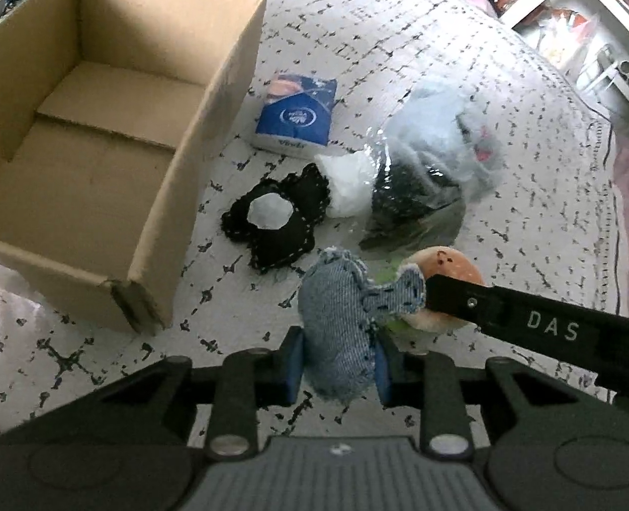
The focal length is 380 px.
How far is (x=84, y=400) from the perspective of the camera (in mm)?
67

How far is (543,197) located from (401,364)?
32.8 centimetres

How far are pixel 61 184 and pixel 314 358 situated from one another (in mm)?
191

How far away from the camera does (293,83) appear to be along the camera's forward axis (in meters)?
0.259

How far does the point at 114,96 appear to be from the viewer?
0.227 m

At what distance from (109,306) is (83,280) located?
0.075 feet

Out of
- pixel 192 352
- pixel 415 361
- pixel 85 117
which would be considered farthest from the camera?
pixel 85 117

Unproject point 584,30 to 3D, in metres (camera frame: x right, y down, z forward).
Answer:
(0.715, -0.605, 0.670)

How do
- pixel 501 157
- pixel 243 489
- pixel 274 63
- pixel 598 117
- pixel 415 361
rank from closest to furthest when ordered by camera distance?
pixel 243 489, pixel 415 361, pixel 501 157, pixel 274 63, pixel 598 117

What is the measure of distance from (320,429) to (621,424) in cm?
15.7

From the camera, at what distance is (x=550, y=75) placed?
50.8cm

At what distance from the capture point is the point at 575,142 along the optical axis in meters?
0.435

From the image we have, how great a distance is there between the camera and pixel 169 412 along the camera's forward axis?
0.071m

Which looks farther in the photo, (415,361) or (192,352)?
(192,352)

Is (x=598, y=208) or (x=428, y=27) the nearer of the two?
(x=598, y=208)

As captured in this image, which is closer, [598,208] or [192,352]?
[192,352]

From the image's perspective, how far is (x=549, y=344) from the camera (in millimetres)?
98

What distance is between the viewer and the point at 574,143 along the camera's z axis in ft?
1.415

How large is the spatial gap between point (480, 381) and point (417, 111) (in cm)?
20.4

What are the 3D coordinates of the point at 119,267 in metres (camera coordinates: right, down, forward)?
(-0.109, 0.007, 0.189)

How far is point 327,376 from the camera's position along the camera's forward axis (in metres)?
0.122

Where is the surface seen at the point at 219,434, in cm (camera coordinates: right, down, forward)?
(-1.8, 3.4, 6.3)
